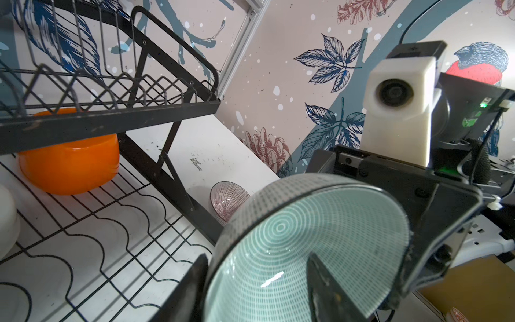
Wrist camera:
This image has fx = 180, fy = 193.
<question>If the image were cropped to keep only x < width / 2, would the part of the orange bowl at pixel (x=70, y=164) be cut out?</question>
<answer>no</answer>
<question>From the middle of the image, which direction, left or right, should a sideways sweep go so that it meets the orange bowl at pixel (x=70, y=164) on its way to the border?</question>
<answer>left</answer>
